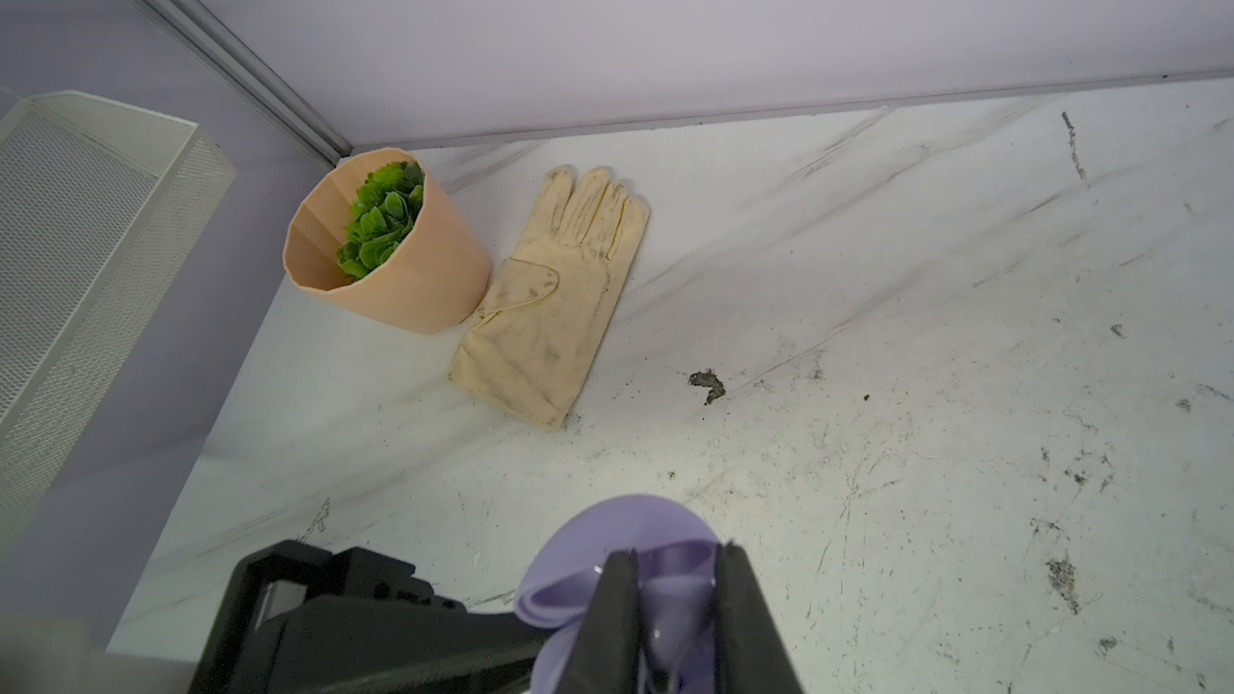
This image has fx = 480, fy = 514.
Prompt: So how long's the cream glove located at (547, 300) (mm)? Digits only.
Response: 248

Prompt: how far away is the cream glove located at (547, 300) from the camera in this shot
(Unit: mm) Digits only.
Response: 464

